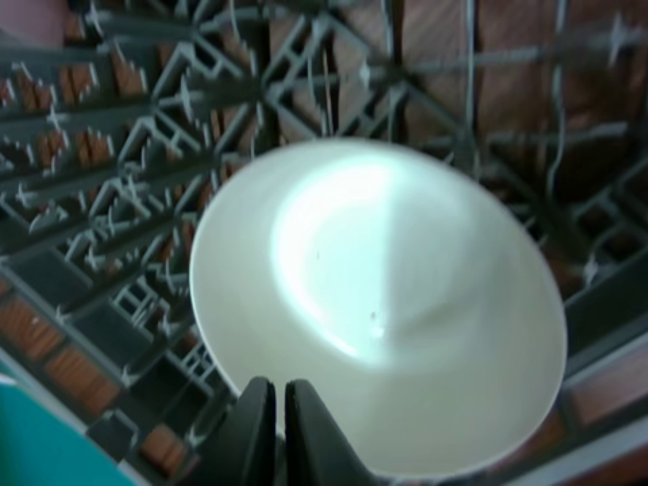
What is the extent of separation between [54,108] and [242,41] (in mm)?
100

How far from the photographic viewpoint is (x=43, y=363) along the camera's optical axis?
0.27 m

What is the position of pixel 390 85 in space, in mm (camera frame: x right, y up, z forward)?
(34, 82, 231)

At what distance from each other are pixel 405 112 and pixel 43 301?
271 mm

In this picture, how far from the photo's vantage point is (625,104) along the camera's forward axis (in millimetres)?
216

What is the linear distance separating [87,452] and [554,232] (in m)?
0.47

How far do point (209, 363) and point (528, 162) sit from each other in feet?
0.82

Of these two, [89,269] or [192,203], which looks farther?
[89,269]

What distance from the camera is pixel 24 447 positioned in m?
0.46

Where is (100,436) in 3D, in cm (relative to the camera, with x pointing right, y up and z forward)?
(-14.1, -12.3, 26.3)

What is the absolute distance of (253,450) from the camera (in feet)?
0.20

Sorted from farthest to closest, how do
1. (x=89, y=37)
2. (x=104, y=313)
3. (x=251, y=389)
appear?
(x=104, y=313) → (x=89, y=37) → (x=251, y=389)

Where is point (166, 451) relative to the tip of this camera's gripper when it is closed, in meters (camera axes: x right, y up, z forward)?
(-0.139, -0.163, 0.306)

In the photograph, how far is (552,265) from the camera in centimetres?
24.4

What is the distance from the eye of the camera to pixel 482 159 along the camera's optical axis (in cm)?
23.4

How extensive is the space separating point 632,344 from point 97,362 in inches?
11.93

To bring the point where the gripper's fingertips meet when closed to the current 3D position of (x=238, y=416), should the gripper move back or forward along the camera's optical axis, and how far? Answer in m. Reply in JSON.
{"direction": "back", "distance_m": 0.023}

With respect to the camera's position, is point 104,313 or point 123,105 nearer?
point 123,105

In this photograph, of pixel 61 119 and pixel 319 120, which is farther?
pixel 319 120

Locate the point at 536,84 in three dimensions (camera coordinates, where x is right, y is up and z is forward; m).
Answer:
(0.103, 0.078, 0.225)

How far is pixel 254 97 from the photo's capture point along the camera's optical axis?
23.4cm

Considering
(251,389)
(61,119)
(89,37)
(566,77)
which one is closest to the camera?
(251,389)

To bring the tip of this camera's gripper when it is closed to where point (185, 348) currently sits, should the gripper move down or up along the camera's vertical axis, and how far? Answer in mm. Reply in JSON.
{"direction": "down", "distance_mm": 47}

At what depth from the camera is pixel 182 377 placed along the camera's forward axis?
1.086ft

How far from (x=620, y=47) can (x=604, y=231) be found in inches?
3.33

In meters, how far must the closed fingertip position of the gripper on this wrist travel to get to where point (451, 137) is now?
0.18

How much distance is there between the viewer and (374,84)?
233 millimetres
